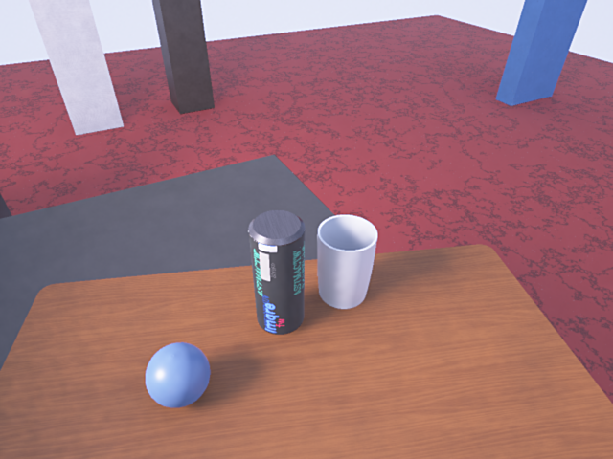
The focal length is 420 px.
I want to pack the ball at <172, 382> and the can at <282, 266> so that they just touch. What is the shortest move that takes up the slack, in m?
0.072 m
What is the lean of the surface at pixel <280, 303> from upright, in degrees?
0°
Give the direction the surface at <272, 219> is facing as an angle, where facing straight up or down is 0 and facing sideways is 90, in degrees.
0°
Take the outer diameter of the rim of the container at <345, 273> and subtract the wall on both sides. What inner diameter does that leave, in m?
0.060 m
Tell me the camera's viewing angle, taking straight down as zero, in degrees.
52°
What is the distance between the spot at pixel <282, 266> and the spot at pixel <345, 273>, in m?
0.086 m
